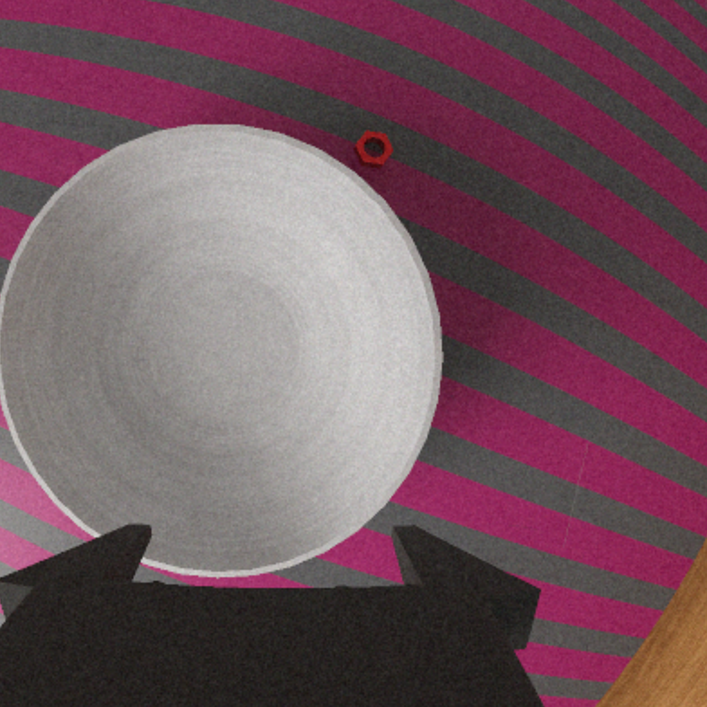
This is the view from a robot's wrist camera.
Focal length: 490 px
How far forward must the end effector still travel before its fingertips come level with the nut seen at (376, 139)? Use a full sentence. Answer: The axial distance from the jaws to the nut seen at (376, 139) is 10.6 cm.
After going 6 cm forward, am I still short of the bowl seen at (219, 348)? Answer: Yes.
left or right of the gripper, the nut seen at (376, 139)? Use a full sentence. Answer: To grasp the nut seen at (376, 139), the jaws have to slide right.
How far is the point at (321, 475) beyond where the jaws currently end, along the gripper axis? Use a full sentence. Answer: Counting only the direction the gripper points, the point at (321, 475) is ahead of the jaw tips by 8.4 cm.
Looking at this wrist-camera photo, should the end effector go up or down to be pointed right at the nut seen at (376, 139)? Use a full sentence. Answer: To be aimed dead at the nut seen at (376, 139), I should move in my camera view up.
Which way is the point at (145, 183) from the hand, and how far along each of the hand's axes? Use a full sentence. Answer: The three-part move needed to put the fingertips on the point at (145, 183) is 5.8 cm to the left, 11.7 cm up and 7.5 cm forward.
